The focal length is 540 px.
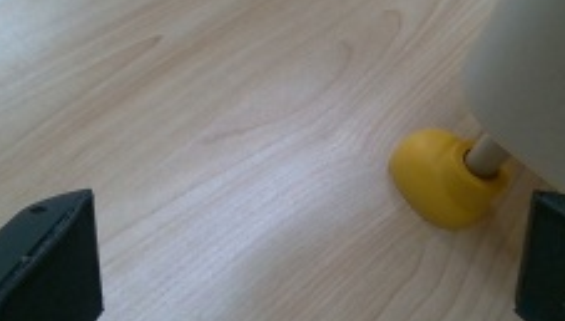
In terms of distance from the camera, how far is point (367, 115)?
256mm

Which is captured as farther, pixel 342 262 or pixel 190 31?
pixel 190 31

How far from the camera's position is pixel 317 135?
243 mm

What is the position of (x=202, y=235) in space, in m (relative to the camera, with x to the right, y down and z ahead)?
(-0.031, 0.029, 0.205)

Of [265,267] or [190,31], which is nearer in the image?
[265,267]

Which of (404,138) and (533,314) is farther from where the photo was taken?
(404,138)

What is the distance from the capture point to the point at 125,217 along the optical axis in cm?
20.2

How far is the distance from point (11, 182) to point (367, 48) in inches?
7.06

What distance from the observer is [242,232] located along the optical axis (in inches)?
8.23

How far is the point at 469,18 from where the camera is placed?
0.31m

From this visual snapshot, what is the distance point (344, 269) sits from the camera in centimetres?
20.9

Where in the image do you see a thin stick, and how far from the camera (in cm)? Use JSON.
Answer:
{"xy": [486, 155], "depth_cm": 20.6}

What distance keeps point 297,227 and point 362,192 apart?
0.04m

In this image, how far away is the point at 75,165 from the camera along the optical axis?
209 mm

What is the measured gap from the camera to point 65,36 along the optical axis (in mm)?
245

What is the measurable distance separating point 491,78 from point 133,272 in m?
0.13

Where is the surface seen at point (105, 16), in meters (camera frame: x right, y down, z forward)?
(-0.084, -0.068, 0.256)

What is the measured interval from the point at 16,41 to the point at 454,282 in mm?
214
